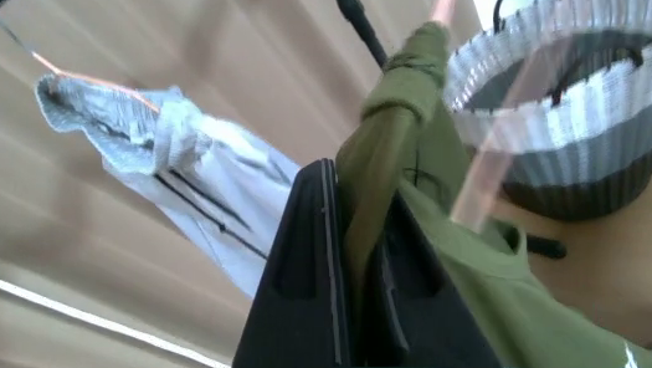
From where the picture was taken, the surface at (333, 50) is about 87 cm away.
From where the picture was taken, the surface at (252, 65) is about 73 cm away.
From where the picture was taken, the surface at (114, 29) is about 56 cm away.
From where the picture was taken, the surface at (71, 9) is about 51 cm away.
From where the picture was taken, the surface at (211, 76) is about 68 cm away.
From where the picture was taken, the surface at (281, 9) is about 76 cm away.
